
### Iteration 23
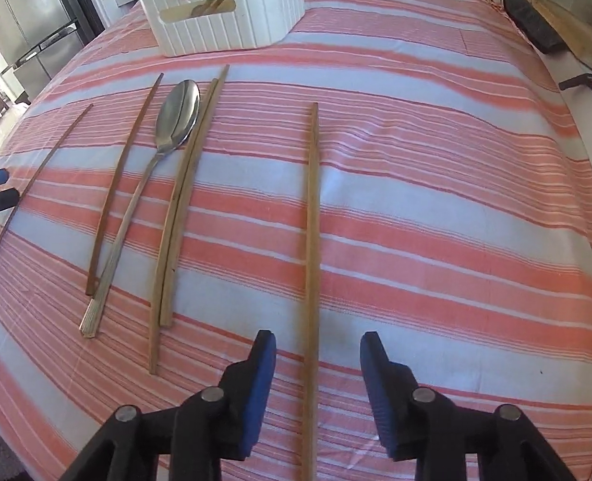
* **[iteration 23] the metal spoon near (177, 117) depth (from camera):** 198mm

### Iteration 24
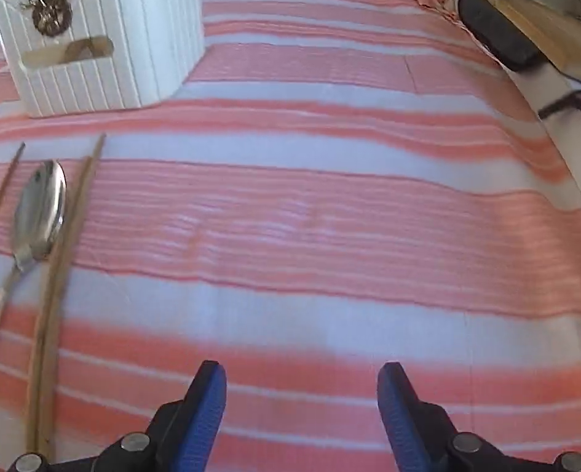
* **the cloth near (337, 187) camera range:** 206mm
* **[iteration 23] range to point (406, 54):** 224mm
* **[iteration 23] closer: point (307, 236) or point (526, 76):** point (307, 236)
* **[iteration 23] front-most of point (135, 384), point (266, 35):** point (135, 384)
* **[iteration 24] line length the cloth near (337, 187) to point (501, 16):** 325mm
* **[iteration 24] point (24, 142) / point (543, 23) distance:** 501mm
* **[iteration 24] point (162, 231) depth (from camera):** 185mm
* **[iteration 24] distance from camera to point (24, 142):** 247mm
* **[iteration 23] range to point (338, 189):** 166mm
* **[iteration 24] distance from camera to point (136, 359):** 141mm
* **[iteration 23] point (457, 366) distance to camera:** 115mm
